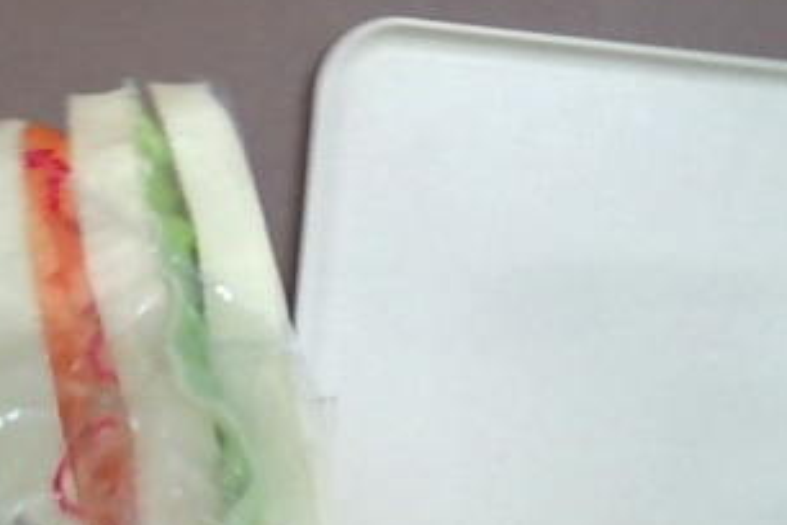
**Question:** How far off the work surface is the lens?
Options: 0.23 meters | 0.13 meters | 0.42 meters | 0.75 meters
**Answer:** 0.42 meters

